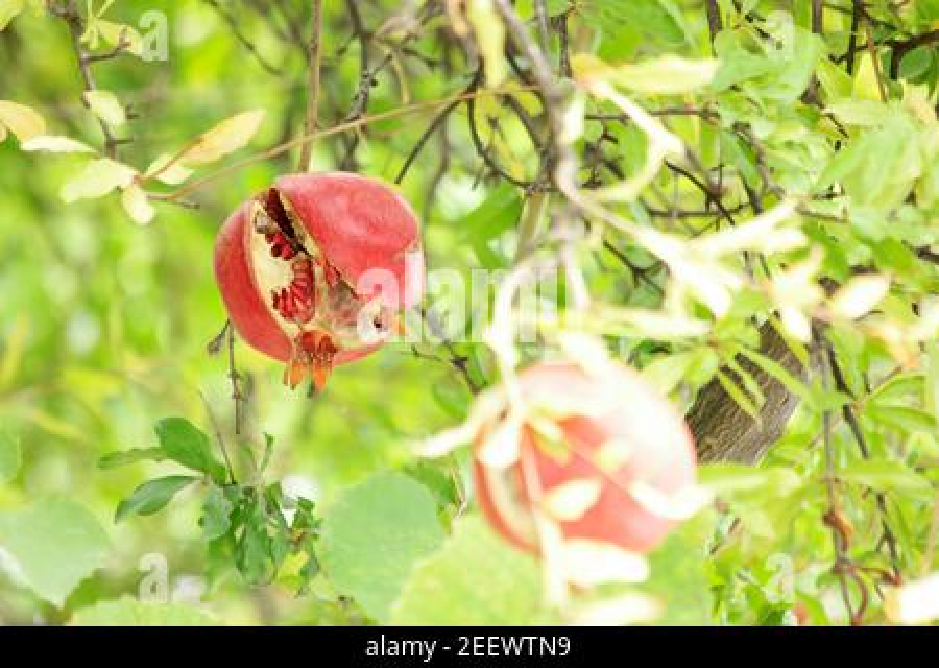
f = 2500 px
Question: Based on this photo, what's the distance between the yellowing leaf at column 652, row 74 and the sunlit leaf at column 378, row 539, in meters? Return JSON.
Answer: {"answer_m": 0.23}

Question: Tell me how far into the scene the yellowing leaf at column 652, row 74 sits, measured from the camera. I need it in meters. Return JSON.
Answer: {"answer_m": 0.84}

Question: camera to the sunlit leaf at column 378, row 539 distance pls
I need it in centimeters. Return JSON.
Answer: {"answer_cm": 97}

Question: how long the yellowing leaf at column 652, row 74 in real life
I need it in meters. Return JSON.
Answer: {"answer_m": 0.05}

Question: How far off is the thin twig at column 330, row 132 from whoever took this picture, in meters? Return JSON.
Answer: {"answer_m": 1.04}

